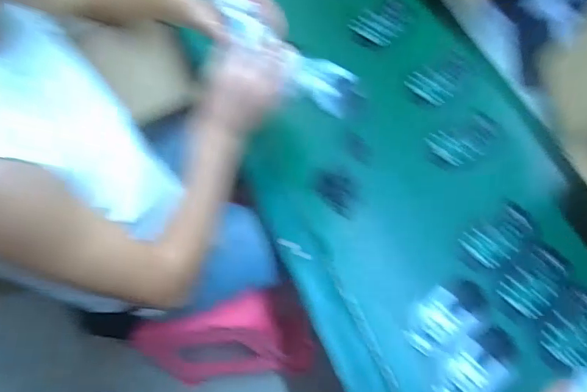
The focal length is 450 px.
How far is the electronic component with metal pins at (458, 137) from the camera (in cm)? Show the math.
Endpoints: (429, 156), (499, 129)
Physical size ~ 11.8 cm
Apparent size = sqrt((499 - 429)**2 + (156 - 129)**2) = 75 px
Depth = focal length * physical size / apparent size = 450 * 11.8 / 75 = 70.8 cm
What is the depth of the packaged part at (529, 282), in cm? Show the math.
Endpoints: (561, 255), (507, 308)
Physical size ~ 10.2 cm
Apparent size = sqrt((561 - 507)**2 + (308 - 255)**2) = 76 px
Depth = focal length * physical size / apparent size = 450 * 10.2 / 76 = 60.4 cm
